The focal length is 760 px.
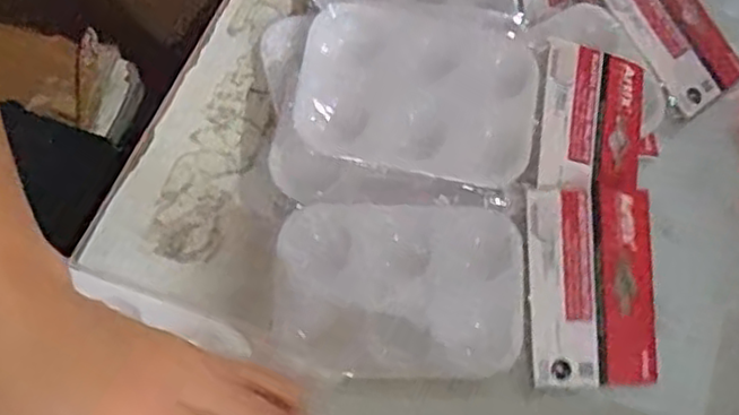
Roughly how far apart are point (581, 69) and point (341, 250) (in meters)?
0.17

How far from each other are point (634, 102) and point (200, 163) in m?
0.25

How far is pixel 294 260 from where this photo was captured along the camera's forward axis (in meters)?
0.39

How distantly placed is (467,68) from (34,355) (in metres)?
0.25

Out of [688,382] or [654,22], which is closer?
[688,382]

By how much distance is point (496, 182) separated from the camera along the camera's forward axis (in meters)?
0.39

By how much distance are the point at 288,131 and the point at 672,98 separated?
0.761ft

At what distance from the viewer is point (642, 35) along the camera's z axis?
0.45 m

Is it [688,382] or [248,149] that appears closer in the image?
[688,382]

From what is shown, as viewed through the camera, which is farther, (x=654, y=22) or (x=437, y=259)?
(x=654, y=22)

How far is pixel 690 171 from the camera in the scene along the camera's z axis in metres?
0.44

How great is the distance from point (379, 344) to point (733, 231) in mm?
215

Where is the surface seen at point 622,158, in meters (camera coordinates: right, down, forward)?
(0.141, -0.027, 0.419)

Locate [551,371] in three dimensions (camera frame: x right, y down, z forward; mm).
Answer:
(92, 83, 379)

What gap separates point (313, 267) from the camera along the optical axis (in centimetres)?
38.8

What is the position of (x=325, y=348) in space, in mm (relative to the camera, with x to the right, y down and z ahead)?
(-22, 71, 381)

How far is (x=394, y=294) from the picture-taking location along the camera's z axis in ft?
1.26

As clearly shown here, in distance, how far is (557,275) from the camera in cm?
38.8

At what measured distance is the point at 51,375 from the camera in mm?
251

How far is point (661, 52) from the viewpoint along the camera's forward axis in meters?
0.45
